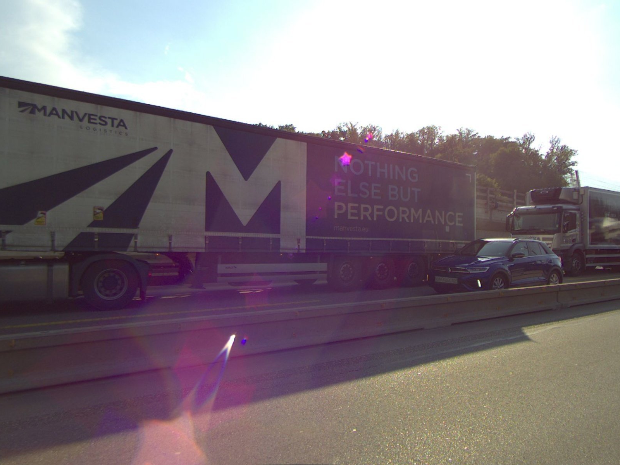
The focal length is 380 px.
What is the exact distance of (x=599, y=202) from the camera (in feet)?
58.7

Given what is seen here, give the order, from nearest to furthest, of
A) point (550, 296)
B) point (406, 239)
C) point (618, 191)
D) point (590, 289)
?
point (550, 296)
point (590, 289)
point (406, 239)
point (618, 191)

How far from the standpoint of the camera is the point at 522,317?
7.12 m

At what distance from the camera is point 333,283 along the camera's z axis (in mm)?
10392

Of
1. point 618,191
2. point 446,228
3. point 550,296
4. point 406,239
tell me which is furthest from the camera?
point 618,191

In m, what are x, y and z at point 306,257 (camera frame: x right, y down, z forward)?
(-0.10, 0.64, 10.41)

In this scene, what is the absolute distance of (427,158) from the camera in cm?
1240

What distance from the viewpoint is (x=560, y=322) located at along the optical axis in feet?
22.9

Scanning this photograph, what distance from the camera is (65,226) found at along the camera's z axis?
22.8 ft

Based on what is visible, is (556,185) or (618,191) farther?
(618,191)

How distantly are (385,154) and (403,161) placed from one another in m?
0.69

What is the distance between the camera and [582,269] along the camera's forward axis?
1848 centimetres

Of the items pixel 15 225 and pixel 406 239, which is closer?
pixel 15 225

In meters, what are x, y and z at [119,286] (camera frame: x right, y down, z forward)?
(-3.90, 1.05, 7.69)

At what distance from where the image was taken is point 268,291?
9.69 meters

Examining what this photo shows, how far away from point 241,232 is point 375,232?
162 inches

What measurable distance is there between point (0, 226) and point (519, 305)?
9778 millimetres

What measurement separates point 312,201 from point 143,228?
4.14 meters

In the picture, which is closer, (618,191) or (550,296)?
(550,296)

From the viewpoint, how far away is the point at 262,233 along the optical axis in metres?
9.12

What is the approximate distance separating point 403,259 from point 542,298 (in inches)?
161

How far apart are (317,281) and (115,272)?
638 centimetres

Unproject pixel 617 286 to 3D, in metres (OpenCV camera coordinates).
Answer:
(8.33, 1.41, 10.53)
